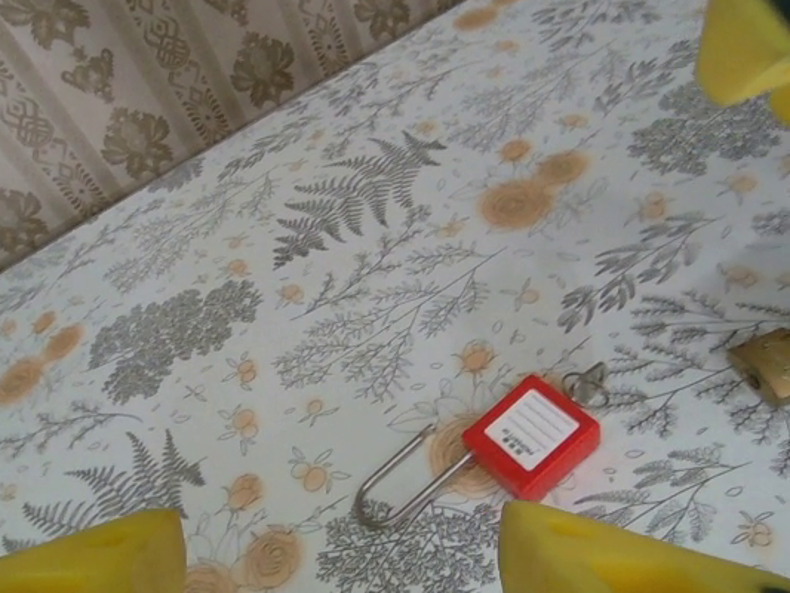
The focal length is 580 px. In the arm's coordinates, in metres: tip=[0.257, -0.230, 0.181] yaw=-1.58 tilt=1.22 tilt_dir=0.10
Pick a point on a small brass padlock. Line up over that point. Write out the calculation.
Small brass padlock: at (764, 359)
Where the gripper would land: below the picture
Offset right in the picture ≈ 0.144 m
Offset up in the picture ≈ 0.113 m
Picture right, in the arm's axes = (cos(yaw), sin(yaw)) = (cos(-1.58), sin(-1.58)) = (-0.009, -1.000)
Picture up, in the arm's axes = (-sin(yaw), cos(yaw)) = (1.000, -0.009)
Move = offset right × picture right + offset up × picture up = 0.144 × (-0.009, -1.000) + 0.113 × (1.000, -0.009) = (0.112, -0.145) m
New position = tip + move = (0.257, -0.230) + (0.112, -0.145) = (0.369, -0.375) m
Distance to move = √(0.112² + (-0.145)²) = 0.183 m
Lined up before the move (within 0.02 m)? 0.183 ≥ 0.02, so no
